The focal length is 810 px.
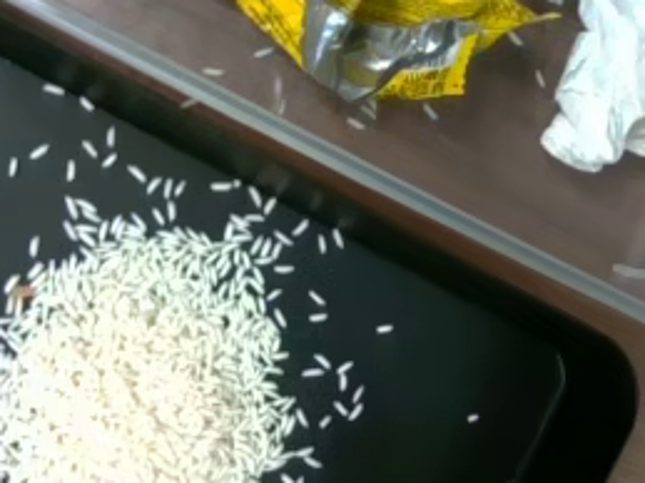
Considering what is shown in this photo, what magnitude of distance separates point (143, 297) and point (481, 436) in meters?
0.123

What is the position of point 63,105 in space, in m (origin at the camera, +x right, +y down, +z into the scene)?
(-0.076, -0.041, 0.268)

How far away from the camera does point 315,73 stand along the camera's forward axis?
0.790ft

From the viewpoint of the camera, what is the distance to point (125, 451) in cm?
27.4

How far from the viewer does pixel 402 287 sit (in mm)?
278

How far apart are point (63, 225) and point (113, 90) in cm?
4.4

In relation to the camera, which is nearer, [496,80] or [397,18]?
[397,18]

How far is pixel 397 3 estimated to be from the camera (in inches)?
9.67

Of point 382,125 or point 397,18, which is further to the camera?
point 382,125

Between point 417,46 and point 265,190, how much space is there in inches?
2.71

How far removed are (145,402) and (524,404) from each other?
128 mm

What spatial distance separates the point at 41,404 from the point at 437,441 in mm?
127

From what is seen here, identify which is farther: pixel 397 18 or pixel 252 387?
pixel 252 387

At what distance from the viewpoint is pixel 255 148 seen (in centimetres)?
26.1

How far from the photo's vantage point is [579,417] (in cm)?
27.5

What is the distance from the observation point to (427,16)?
0.814ft

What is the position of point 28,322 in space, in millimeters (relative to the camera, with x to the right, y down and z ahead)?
(-87, 25, 270)

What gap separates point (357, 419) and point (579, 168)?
11.8cm

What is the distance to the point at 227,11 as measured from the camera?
270 mm

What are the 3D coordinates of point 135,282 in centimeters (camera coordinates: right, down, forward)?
(-5.6, 1.3, 27.1)

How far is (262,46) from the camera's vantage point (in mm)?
272
